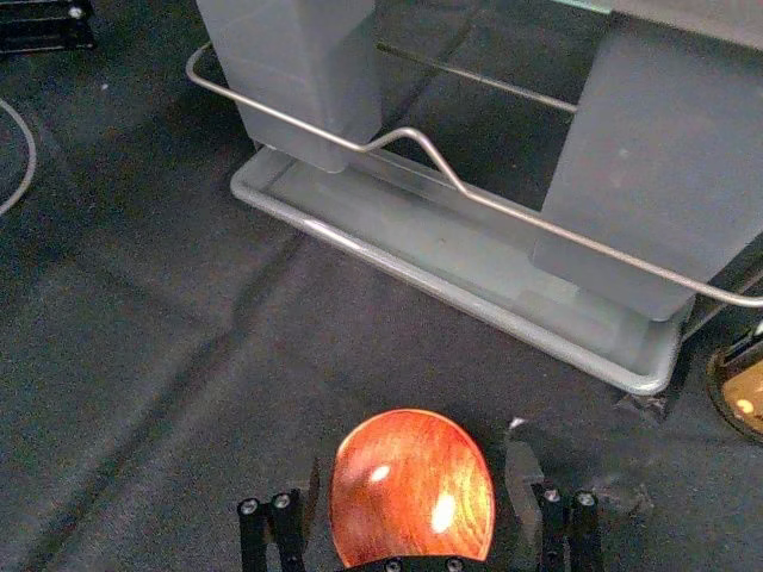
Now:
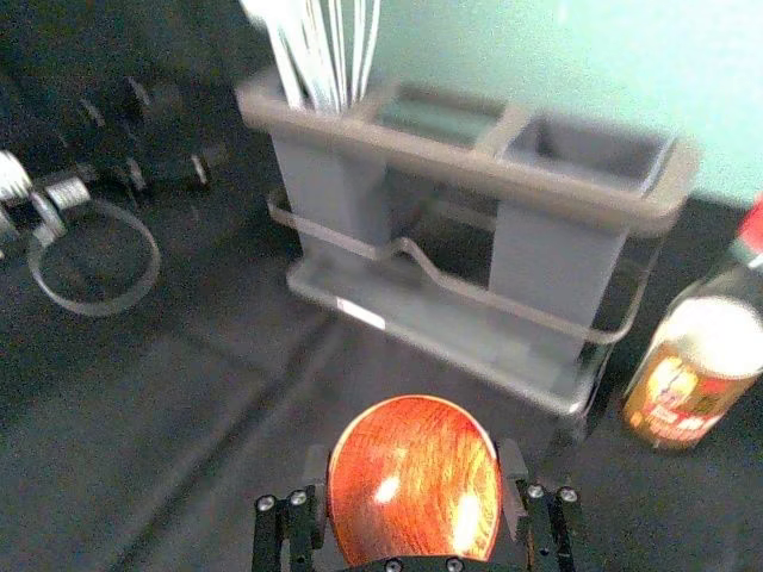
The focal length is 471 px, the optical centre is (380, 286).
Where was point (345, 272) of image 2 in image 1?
[314, 174]
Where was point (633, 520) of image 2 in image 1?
[731, 548]
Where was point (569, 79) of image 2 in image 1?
out of view
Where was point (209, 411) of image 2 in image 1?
[118, 381]
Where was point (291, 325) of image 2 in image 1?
[237, 252]
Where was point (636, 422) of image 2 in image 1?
[742, 410]
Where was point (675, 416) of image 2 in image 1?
out of view
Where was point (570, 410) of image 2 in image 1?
[642, 388]
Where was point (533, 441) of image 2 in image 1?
[584, 428]
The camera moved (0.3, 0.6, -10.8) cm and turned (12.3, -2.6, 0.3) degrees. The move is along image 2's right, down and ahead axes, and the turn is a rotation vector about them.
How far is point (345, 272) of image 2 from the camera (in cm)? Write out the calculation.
Match in image 1: (314, 174)
Lens distortion: small
With the camera's turn undone = (314, 174) rotated by (-12.3, 2.6, -0.3) degrees = (337, 278)
Shift in x = 337 − 345 = -8 px, too small to triangulate
Depth by eye ≈ 39.1 cm
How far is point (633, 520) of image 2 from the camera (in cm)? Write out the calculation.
Match in image 1: (731, 548)
Lens distortion: small
With the camera's turn undone = (731, 548) rotated by (-12.3, 2.6, -0.3) degrees = (831, 714)
Shift in x = 831 − 633 = 198 px
Pixels from centre = 831 − 380 = 451 px
Depth = (focal length × move right − pixels from centre × move ahead) / shift = (471 × 0.3 − 451 × (-10.8)) / 198 = (141.3 − (-4870.8)) / 198 = 5012.1 / 198 = 25.3 cm
